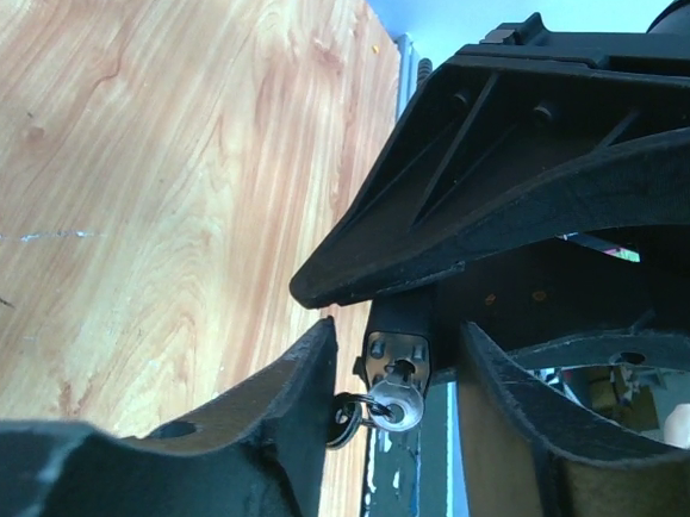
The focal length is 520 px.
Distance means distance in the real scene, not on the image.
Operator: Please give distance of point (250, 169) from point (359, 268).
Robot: 22.1 cm
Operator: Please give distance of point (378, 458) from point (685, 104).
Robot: 32.9 cm
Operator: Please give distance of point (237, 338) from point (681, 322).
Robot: 22.0 cm
